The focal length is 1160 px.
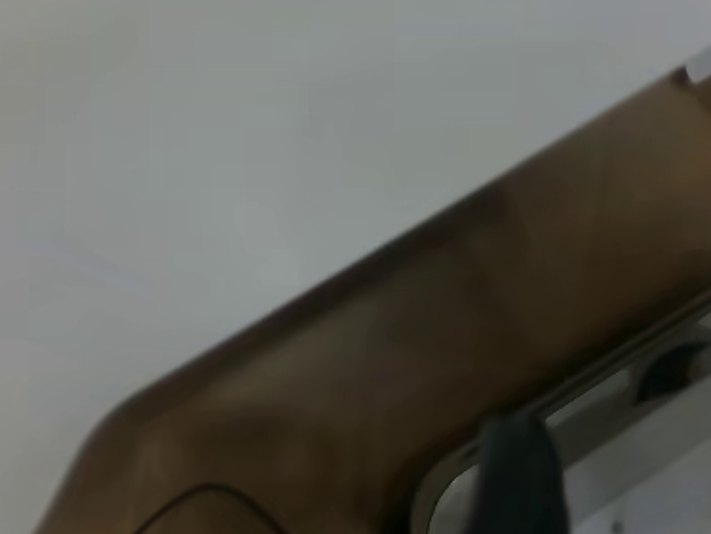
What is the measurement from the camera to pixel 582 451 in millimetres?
886

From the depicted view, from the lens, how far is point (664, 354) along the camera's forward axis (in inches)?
39.90

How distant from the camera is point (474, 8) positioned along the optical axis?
39.5 cm

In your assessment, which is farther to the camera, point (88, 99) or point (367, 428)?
point (367, 428)

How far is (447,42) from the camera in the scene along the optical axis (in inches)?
15.43

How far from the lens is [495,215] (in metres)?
1.151

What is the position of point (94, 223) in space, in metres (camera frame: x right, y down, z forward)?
(-0.081, -0.014, 0.367)

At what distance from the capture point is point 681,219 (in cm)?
118.8

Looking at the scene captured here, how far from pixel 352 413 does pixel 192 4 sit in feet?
2.468

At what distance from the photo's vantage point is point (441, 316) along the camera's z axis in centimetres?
112.5

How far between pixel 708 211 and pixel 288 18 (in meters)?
0.898

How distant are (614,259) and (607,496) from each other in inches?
14.35

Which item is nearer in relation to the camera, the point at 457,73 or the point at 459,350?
the point at 457,73

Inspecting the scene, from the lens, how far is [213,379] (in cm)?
108.6

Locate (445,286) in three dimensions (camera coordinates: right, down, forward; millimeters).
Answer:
(88, 19, 1130)

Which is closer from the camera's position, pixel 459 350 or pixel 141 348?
pixel 141 348

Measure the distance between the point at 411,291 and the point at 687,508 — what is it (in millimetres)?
360

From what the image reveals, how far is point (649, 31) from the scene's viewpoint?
403mm

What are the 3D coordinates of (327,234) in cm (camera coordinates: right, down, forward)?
(-0.9, -1.1, 37.8)

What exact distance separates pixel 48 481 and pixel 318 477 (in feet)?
2.444
